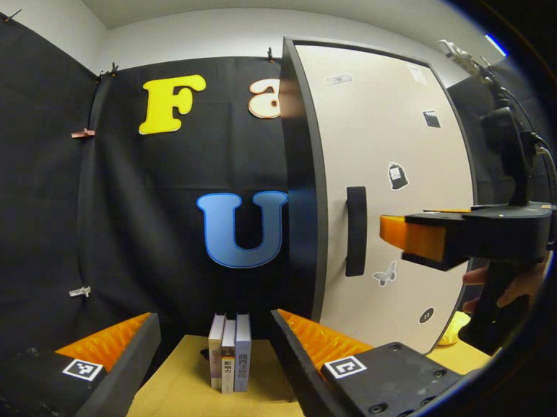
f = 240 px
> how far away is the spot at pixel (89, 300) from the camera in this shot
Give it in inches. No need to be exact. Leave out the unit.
24
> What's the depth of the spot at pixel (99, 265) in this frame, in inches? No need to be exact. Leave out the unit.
26
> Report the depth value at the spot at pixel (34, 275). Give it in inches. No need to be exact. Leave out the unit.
15
